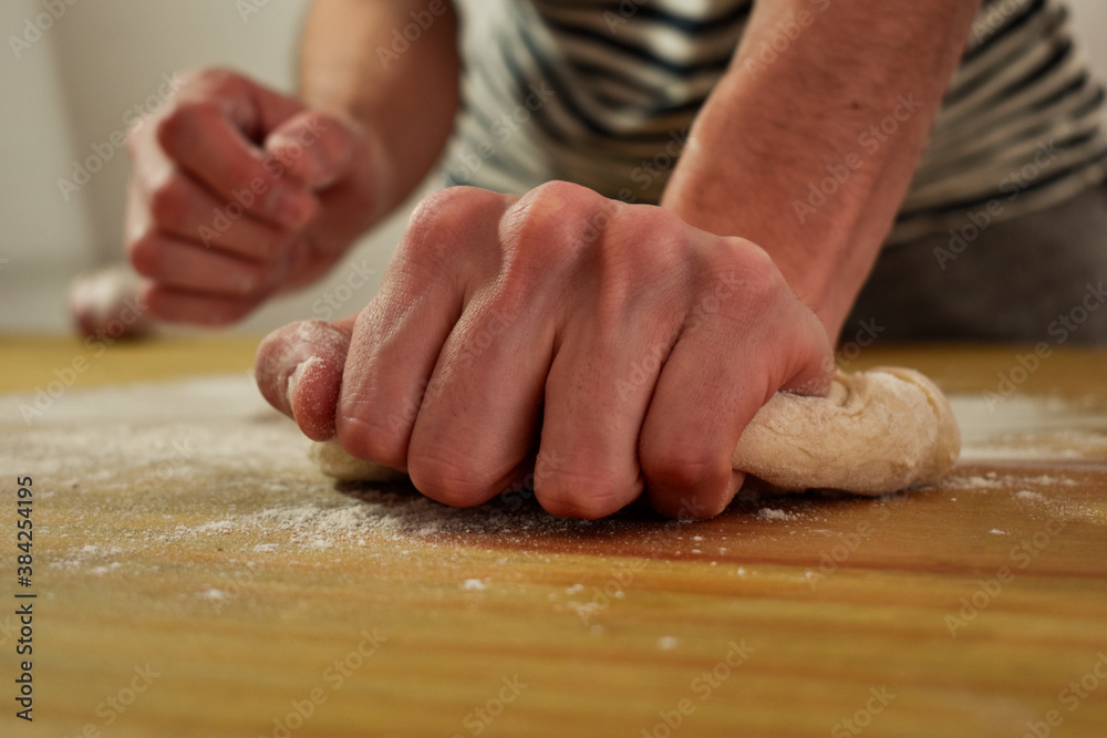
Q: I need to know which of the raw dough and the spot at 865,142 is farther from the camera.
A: The spot at 865,142.
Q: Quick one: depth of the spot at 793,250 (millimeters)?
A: About 265 millimetres.
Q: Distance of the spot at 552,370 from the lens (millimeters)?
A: About 221 millimetres.
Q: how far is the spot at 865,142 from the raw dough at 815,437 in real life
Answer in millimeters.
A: About 75 millimetres.
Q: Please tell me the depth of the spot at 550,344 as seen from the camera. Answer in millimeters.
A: About 223 millimetres.
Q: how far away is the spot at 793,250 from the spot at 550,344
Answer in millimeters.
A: About 69 millimetres.
